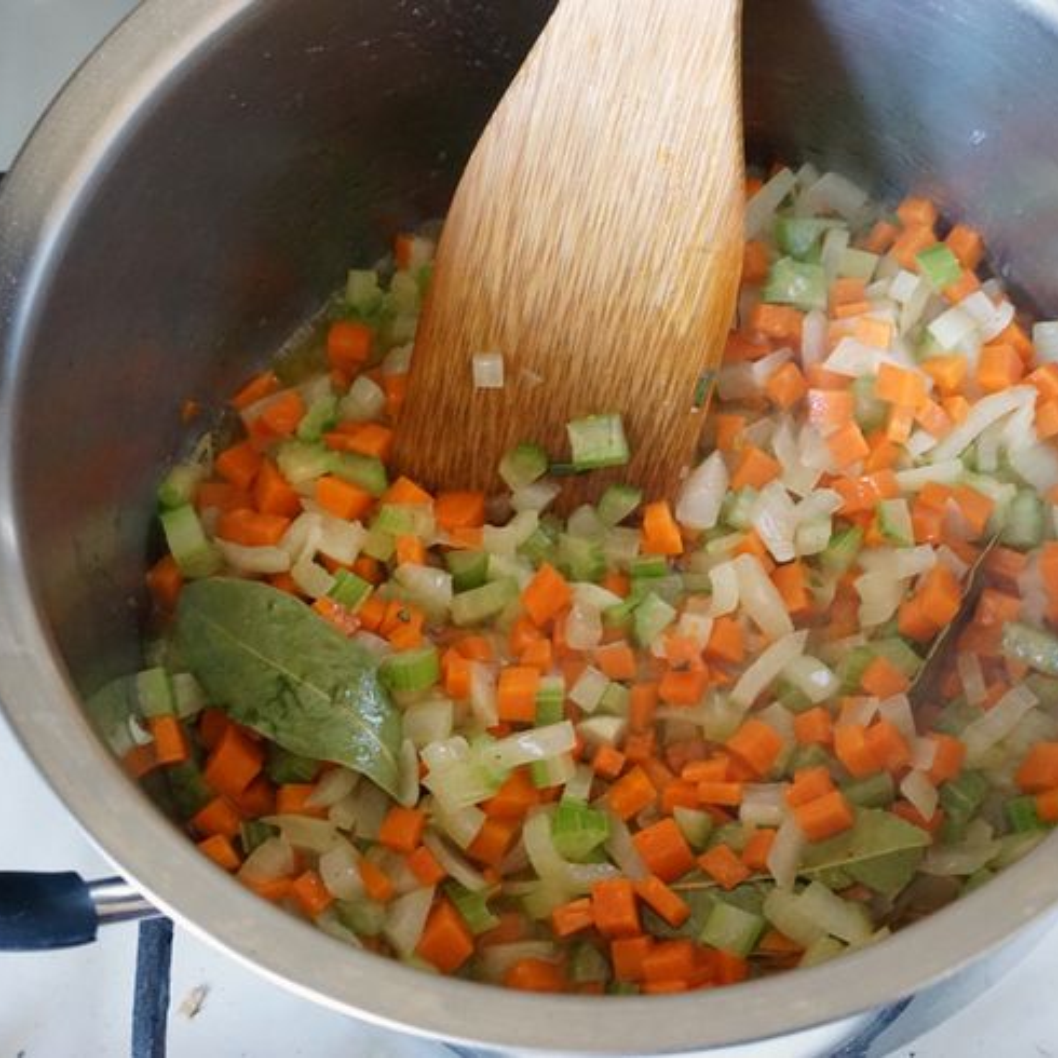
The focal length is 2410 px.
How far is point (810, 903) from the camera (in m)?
0.523
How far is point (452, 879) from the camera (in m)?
0.540
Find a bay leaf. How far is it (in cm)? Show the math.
Location: (288, 674)
Endpoints: (182, 594), (398, 761)
Size in pixels = sqrt((398 - 182)^2 + (761 - 594)^2) = 273 px
Real size: about 6.2 cm
Depth = focal length * real size / size in pixels = 2410 * 6.2 / 273 = 54.7 cm
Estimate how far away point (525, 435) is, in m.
0.598
